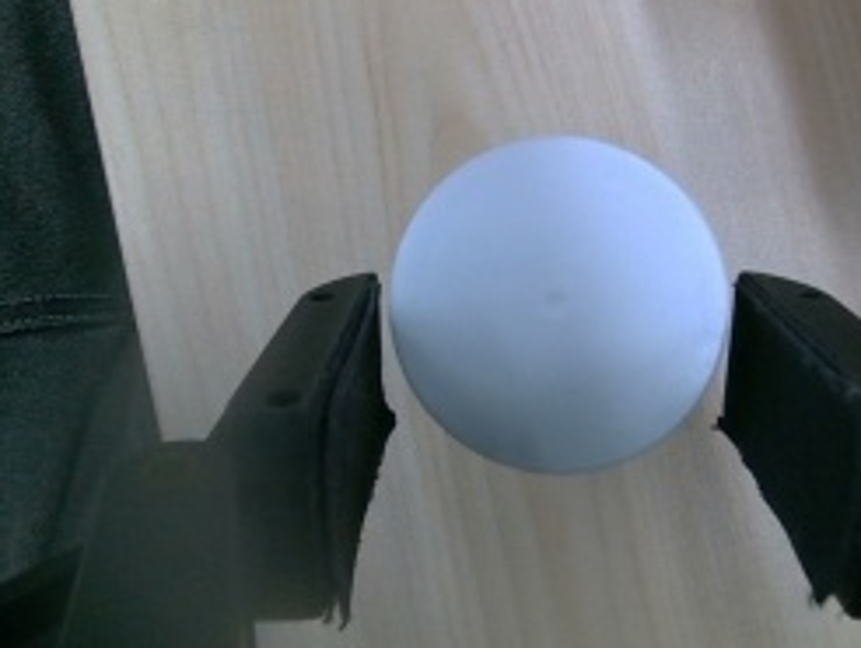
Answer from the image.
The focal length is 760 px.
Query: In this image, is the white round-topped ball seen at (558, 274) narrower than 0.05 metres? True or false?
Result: True
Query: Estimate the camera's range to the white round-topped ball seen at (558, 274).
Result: 8.2 centimetres or so.
